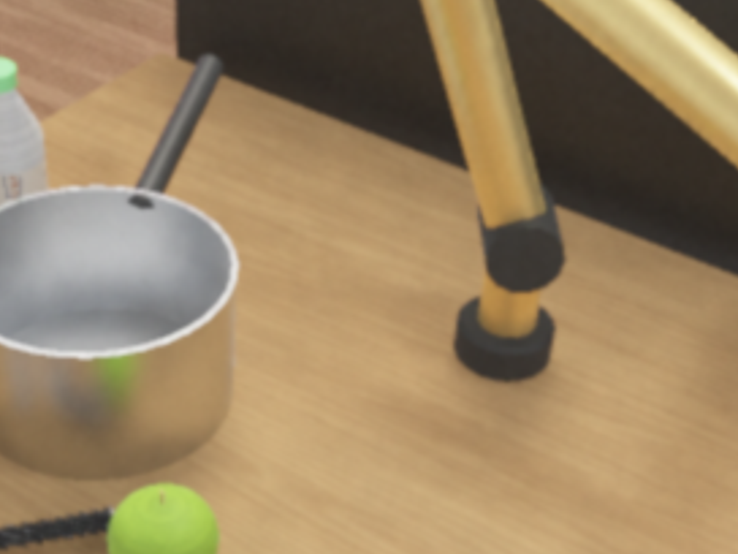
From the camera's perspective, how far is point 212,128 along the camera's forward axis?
1378 millimetres

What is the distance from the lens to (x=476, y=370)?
109.9cm

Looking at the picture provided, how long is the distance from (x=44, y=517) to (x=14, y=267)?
0.232 metres

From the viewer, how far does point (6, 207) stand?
1048 millimetres

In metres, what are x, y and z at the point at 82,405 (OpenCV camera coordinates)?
(-0.190, 0.086, 0.943)

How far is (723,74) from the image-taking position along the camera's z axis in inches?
31.87

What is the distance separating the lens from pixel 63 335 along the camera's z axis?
1.108m

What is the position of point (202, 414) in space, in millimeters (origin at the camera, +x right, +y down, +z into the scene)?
(-119, 97, 1003)

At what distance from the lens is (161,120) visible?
138.4 centimetres

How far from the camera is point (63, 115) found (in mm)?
1380

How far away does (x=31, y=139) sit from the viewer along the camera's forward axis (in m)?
1.094

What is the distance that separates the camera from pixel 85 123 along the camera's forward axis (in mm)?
1370

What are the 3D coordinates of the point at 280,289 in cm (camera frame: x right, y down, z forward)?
(-7.3, 1.1, 118.0)
